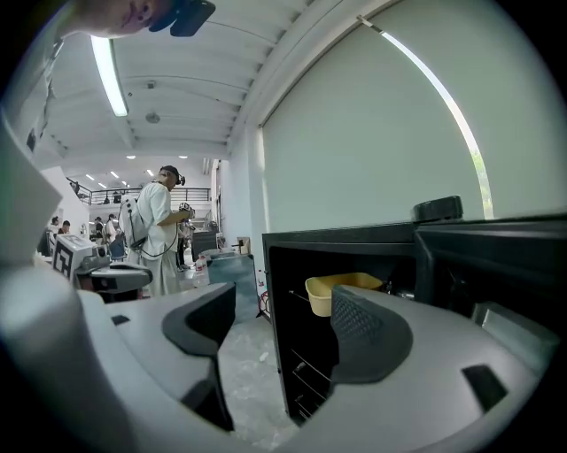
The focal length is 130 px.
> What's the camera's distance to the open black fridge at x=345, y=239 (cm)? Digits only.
16.9
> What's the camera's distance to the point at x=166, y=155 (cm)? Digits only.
184.7
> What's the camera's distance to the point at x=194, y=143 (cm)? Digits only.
207.5
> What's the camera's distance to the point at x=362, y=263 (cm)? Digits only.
31.3
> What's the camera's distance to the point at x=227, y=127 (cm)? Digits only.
194.3
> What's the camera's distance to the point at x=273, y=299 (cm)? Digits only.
34.6
